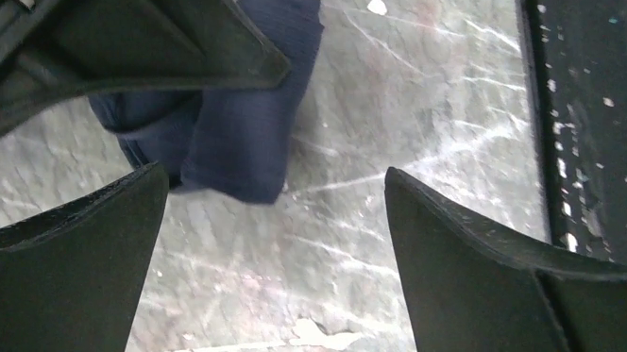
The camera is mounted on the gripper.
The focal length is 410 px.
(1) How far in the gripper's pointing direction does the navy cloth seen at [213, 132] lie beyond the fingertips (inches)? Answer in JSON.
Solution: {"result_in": 1.1}
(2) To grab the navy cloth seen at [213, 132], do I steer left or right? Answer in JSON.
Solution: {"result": "left"}
